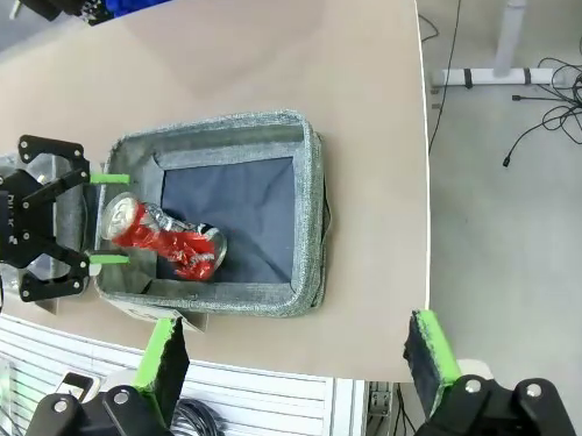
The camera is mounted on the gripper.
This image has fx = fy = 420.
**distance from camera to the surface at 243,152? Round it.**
55 cm

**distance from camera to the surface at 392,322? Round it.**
46 cm

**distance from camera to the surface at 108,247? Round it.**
52 cm

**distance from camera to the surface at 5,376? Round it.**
81 cm

